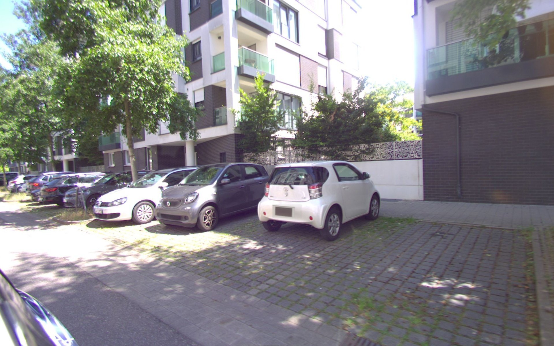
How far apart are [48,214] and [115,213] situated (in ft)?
18.8

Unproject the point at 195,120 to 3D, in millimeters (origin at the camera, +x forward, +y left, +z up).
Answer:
(10704, 2869, 1870)

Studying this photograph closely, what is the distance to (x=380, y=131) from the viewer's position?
10.3 metres

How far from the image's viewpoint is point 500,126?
7936mm

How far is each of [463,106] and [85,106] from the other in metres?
12.4

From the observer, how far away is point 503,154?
25.9 feet

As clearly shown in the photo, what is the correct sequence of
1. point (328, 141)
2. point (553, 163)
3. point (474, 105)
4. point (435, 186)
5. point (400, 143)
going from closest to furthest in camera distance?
point (553, 163)
point (474, 105)
point (435, 186)
point (400, 143)
point (328, 141)

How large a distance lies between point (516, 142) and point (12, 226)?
569 inches

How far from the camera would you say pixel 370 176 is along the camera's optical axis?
6.32m

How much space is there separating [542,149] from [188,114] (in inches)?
411

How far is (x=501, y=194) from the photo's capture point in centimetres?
798

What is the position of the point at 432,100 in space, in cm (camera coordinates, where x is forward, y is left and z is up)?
(897, -497, 216)

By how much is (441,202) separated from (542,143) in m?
2.78

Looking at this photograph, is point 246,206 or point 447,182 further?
point 447,182

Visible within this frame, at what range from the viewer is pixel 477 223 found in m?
5.91

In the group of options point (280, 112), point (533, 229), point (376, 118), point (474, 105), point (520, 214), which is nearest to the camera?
point (533, 229)

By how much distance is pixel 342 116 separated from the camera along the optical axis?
11377 millimetres

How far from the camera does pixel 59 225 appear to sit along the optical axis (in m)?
8.57

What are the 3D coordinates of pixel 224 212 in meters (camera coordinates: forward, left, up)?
(7.10, 1.19, -0.97)

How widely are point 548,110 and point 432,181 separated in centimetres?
319

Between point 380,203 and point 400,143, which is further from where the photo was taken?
point 400,143

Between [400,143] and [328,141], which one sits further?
[328,141]

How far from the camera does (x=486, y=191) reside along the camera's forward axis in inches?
323
